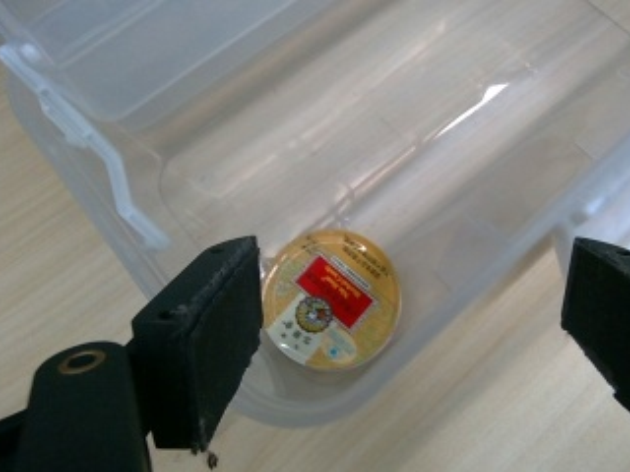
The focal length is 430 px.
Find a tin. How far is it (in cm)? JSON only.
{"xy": [329, 299], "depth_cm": 21.1}
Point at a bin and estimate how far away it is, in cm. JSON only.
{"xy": [599, 109], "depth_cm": 27.2}
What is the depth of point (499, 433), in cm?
21.8
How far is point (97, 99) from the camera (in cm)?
27.5
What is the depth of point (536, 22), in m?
0.29
